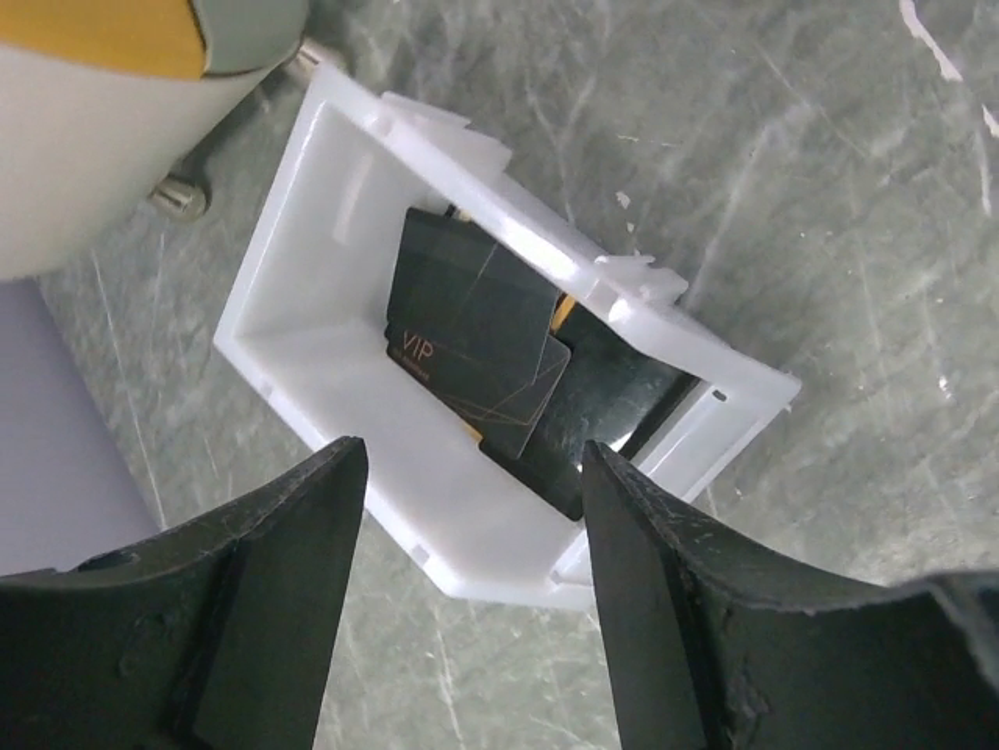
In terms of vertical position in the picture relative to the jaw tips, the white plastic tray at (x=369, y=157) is further up.
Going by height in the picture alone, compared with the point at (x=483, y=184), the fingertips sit lower.
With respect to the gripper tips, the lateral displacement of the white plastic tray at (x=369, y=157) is 5 centimetres left.
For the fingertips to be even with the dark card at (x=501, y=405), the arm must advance 7 centimetres.
